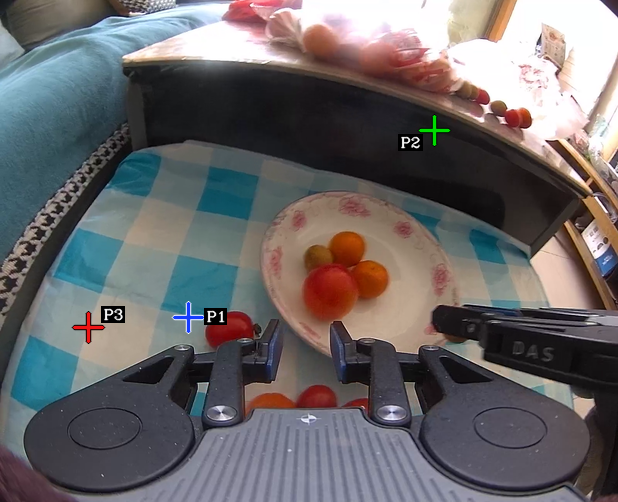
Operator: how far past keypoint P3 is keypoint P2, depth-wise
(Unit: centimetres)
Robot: About 8.7 cm.
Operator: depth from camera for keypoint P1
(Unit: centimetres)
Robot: About 21.2 cm.
